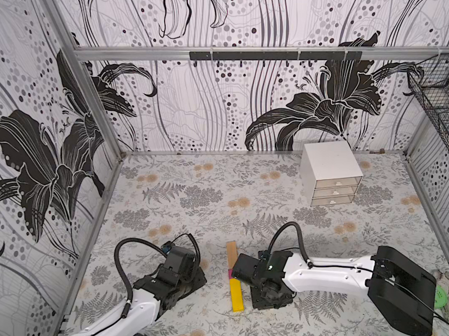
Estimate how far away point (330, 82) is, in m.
1.044
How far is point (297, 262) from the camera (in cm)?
60.4
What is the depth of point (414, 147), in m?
1.224
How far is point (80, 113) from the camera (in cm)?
100.6
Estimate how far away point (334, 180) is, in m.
1.011
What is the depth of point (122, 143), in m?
1.237
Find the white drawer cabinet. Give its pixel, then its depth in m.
(331, 173), 0.981 m
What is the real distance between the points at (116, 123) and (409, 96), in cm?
107.5
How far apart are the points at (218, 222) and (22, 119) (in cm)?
60.3
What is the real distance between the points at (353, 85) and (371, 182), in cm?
35.7
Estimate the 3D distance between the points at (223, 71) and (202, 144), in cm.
33.1
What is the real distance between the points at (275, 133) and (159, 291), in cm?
77.9
